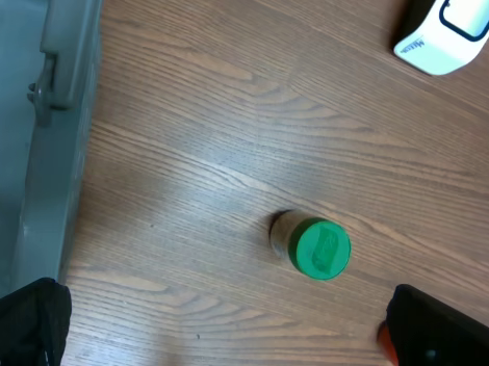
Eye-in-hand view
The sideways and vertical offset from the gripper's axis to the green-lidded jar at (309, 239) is 89 mm right and 144 mm down.
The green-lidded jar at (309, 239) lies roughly 281 mm from the fingertips.
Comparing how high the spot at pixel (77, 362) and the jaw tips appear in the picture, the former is lower.
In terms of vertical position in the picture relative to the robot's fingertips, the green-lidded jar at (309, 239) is further up.
